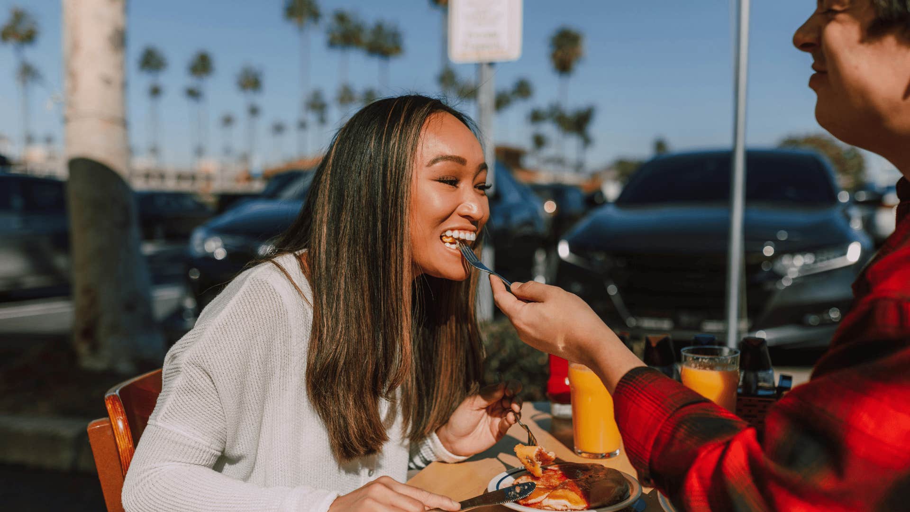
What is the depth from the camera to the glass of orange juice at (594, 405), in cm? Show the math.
Edge pixels: (583, 364), (591, 458)
True span across the view ≈ 24.6 cm
Span in the image = sqrt((591 - 583)^2 + (458 - 364)^2) = 94 px
Focal length ≈ 690 px
Distance from the camera = focal length * true span / span in the image = 690 * 24.6 / 94 = 180.6 cm
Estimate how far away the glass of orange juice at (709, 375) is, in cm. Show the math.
Edge pixels: (726, 346), (726, 409)
True span across the view ≈ 15.7 cm
Span in the image = 409 - 346 = 63 px
Distance from the camera = focal length * true span / span in the image = 690 * 15.7 / 63 = 172.0 cm
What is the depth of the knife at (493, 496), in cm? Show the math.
Edge pixels: (459, 507), (536, 486)
True span across the view ≈ 15.9 cm
Span in the image = sqrt((536 - 459)^2 + (507 - 486)^2) = 80 px
Distance from the camera = focal length * true span / span in the image = 690 * 15.9 / 80 = 137.1 cm
